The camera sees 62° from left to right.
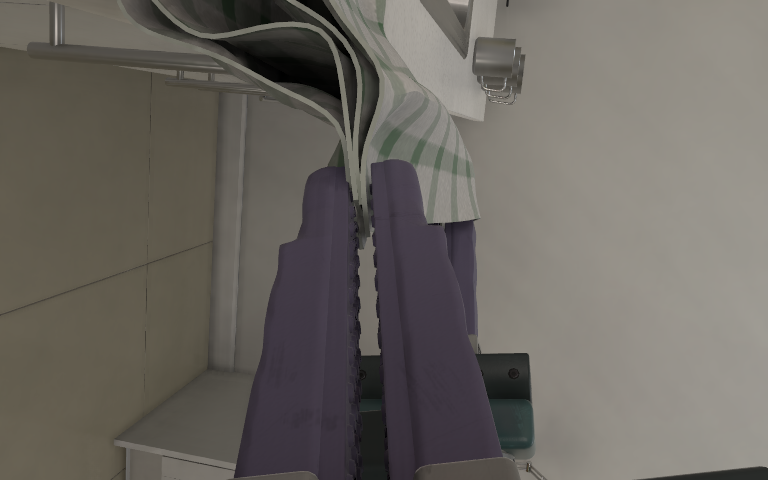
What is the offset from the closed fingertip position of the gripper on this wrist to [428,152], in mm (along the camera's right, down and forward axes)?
(22, -21, 76)

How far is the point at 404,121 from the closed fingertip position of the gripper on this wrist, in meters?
0.037

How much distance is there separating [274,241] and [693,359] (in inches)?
56.25

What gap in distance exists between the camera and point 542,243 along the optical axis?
2066mm

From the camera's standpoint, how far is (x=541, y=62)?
1.979 metres

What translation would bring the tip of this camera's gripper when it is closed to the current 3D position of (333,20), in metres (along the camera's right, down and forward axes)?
(-0.020, -0.098, 0.155)

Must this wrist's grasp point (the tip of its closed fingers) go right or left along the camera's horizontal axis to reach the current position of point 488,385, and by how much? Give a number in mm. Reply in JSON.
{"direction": "right", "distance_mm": 50}

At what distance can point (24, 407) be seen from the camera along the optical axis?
1.459 metres

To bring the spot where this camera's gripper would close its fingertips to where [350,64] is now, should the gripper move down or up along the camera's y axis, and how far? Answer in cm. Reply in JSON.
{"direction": "up", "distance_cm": 3.5}

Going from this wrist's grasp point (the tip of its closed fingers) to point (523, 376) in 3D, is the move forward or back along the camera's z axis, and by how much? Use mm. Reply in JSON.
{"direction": "forward", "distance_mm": 105}

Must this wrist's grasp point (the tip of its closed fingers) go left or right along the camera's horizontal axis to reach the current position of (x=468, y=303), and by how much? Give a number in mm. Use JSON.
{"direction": "right", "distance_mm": 45}

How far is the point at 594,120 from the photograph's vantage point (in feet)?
6.478

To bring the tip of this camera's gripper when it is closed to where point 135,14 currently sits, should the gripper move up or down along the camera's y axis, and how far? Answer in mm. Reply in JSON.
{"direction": "up", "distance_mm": 47}

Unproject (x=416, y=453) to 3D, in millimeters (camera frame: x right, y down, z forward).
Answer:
(4, 26, 79)

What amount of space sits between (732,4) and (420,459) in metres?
2.150

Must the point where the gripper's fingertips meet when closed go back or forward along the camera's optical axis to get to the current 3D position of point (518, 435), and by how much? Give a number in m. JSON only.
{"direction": "forward", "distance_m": 0.094}

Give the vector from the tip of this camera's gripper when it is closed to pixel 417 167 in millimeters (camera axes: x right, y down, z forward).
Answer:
(18, -14, 68)

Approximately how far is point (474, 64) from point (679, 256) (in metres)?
1.102

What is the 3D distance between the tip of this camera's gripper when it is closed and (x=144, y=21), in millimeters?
74

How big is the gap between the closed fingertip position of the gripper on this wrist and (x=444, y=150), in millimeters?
108
